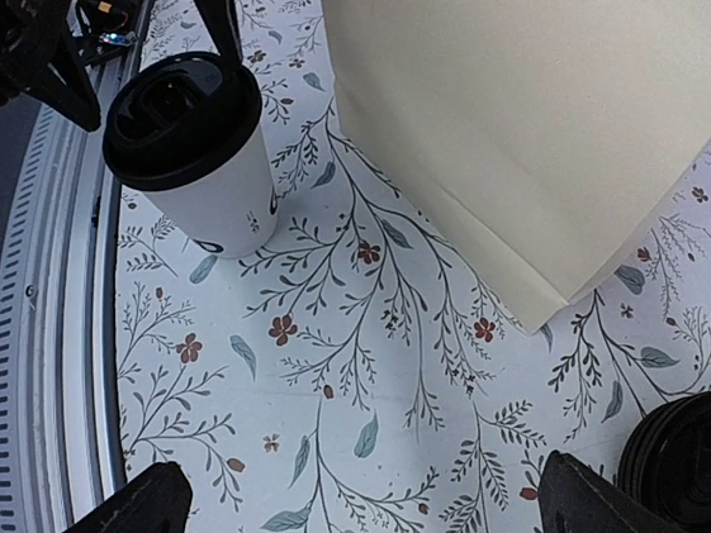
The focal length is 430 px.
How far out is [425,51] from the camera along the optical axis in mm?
173

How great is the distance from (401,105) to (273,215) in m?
0.111

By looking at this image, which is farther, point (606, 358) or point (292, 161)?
point (292, 161)

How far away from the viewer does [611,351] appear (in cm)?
23.7

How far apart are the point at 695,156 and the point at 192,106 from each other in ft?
0.669

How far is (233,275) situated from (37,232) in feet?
0.683

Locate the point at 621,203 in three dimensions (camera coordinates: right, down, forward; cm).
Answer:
(9.1, -2.2, 12.8)

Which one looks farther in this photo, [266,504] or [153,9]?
[153,9]

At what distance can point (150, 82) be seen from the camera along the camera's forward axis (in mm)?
199

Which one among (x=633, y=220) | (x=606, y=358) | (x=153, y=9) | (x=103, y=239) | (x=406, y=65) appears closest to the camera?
(x=633, y=220)

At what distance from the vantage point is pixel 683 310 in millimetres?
242

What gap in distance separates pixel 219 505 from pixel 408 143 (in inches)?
9.35

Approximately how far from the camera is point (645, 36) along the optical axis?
0.270ft

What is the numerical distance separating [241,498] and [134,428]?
0.083m

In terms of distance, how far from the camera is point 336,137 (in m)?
0.326

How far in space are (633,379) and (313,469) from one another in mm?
203

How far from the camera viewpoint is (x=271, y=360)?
253 millimetres

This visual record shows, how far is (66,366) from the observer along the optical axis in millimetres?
258

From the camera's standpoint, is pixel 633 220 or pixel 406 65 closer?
pixel 633 220

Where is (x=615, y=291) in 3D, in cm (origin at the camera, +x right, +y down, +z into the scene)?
(17.4, 1.7, 25.4)

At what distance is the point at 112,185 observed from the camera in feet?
1.075

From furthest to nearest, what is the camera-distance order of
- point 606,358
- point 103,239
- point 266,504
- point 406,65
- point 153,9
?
point 153,9 > point 103,239 > point 606,358 > point 266,504 > point 406,65

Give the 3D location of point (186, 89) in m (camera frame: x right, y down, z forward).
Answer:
(-0.085, -0.089, 0.194)
